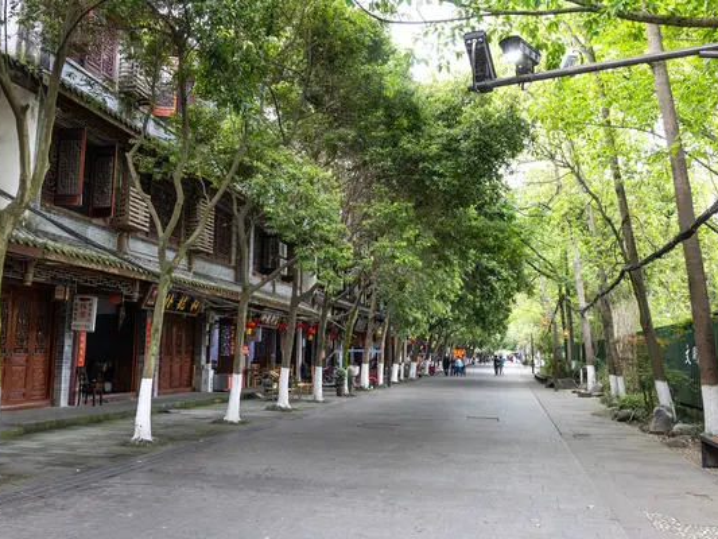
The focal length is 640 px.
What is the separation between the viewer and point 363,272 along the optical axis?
76.0ft

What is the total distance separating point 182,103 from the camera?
10368 mm

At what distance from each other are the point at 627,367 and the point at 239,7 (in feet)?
51.3

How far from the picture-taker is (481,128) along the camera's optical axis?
1464 cm

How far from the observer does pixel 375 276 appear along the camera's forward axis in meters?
22.4

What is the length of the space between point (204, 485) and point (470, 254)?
14.5 metres

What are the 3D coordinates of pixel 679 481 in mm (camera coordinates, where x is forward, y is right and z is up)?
(8561, 4204, -2784)

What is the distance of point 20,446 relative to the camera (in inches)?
380

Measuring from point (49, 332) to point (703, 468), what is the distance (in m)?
12.7

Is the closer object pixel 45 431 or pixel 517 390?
pixel 45 431

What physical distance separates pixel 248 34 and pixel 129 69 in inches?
263

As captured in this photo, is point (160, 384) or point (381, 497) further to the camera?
point (160, 384)

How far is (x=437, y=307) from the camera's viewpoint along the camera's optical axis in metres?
27.2

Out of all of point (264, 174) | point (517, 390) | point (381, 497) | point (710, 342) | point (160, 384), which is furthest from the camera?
point (517, 390)

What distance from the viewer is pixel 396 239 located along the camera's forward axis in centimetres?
1619

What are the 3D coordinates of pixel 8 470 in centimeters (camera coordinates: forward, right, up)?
(780, -431, -248)

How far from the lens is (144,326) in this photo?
17.4 m

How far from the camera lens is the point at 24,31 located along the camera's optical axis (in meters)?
12.0

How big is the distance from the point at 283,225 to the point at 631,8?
24.3ft

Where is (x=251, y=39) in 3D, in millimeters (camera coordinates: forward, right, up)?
(9427, -1588, 3383)

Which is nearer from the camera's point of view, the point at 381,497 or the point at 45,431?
the point at 381,497

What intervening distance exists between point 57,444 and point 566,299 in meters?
24.1

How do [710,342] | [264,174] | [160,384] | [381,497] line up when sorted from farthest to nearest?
[160,384] → [264,174] → [710,342] → [381,497]
